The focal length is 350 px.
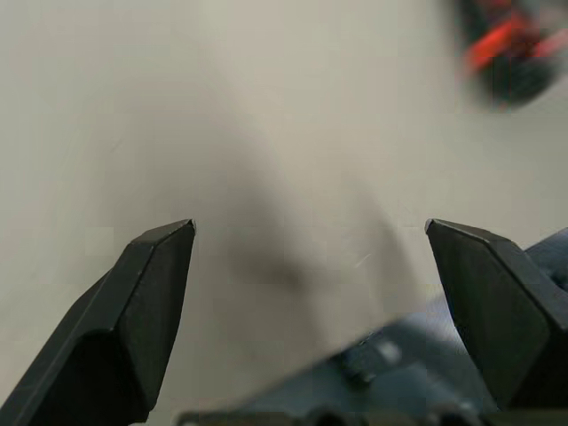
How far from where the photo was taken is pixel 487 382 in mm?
72

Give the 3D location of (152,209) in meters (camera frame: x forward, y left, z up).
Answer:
(0.115, 0.043, 0.002)

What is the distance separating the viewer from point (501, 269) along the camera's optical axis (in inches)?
2.68

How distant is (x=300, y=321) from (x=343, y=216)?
41 mm

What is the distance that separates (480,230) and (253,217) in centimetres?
6.9

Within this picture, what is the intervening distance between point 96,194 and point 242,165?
0.05 metres

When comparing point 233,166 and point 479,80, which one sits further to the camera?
point 479,80

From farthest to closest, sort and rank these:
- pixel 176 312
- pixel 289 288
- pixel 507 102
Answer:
pixel 507 102 > pixel 289 288 > pixel 176 312

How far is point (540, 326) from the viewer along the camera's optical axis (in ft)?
0.19

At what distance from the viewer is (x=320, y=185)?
12.9 cm

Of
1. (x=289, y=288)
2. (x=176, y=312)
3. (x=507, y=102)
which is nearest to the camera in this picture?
(x=176, y=312)

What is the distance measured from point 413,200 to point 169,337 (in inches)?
3.86

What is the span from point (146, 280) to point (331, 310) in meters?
0.07

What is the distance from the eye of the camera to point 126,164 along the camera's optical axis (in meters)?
0.12

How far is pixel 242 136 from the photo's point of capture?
132 millimetres

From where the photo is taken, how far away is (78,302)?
63 millimetres

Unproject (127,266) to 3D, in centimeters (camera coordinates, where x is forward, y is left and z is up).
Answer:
(6.8, 3.0, -1.0)

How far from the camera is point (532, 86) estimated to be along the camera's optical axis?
0.15m

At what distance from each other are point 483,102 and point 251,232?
11.7 centimetres

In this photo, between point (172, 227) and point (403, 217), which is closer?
point (172, 227)

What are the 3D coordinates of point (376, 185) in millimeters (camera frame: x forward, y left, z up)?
(132, -35, 11)

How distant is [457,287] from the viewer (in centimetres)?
8.5

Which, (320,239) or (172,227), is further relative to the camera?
(320,239)
